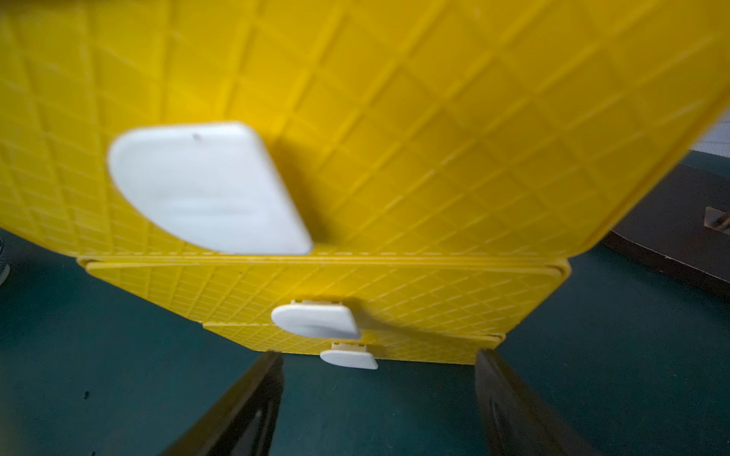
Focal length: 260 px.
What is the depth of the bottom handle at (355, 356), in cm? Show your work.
Real span ≈ 3.6 cm
Edge pixels: (321, 352), (375, 359)
Span in pixels = √((375 - 321)² + (359 - 352)²) = 54 px
Distance = focal length × real span / span in pixels = 260 × 3.6 / 54 = 17.3 cm
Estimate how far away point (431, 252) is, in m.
0.08
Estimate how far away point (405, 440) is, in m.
0.18
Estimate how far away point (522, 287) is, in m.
0.09
